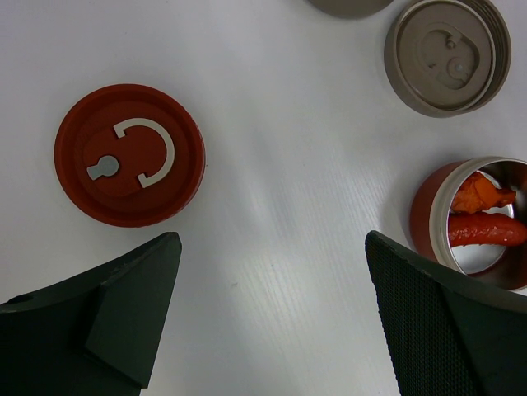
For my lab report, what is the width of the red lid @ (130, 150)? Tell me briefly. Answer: Maybe 11.4 centimeters.
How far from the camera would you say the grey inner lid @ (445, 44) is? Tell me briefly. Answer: 30.0 centimeters.
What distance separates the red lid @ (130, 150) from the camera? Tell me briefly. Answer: About 25.5 centimeters.
